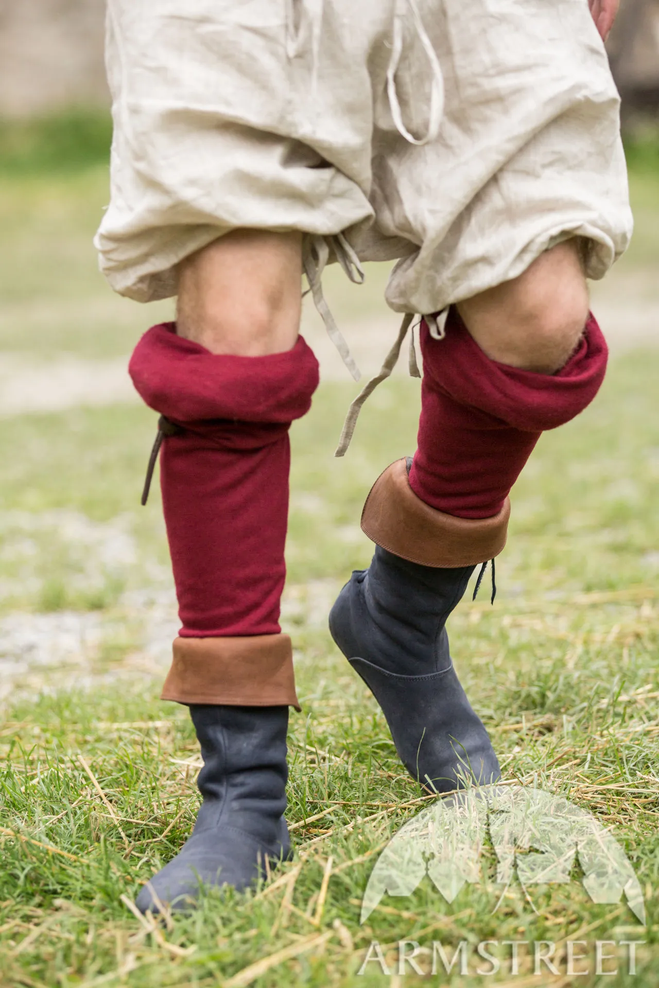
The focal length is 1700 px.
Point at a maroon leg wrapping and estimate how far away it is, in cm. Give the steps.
Position in the image: (224, 475)
Edge pixels: (219, 357), (233, 635)
Span in pixels = sqrt((233 - 219)^2 + (635 - 357)^2) = 278 px
Actual span: about 23.1 cm
Depth = focal length * actual span / span in pixels = 1700 * 23.1 / 278 = 141.3 cm
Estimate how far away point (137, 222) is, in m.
1.38
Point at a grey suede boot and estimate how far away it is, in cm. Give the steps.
Position in the image: (415, 630)
Edge pixels: (400, 460), (436, 790)
Span in pixels = sqrt((436 - 400)^2 + (790 - 460)^2) = 332 px
Actual span: about 31.1 cm
Depth = focal length * actual span / span in pixels = 1700 * 31.1 / 332 = 159.2 cm
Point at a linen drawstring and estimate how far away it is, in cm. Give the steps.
Position in the image: (387, 370)
Edge pixels: (334, 455), (447, 309)
Span in pixels = sqrt((447 - 334)^2 + (455 - 309)^2) = 185 px
Actual span: about 17.0 cm
Depth = focal length * actual span / span in pixels = 1700 * 17.0 / 185 = 156.2 cm
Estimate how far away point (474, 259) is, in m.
1.42
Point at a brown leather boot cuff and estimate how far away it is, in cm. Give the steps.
Position in the image: (427, 525)
Edge pixels: (366, 503), (500, 550)
Span in pixels = sqrt((500 - 366)^2 + (550 - 503)^2) = 142 px
Actual span: about 13.2 cm
Depth = focal length * actual span / span in pixels = 1700 * 13.2 / 142 = 158.0 cm
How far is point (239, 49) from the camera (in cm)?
136.4
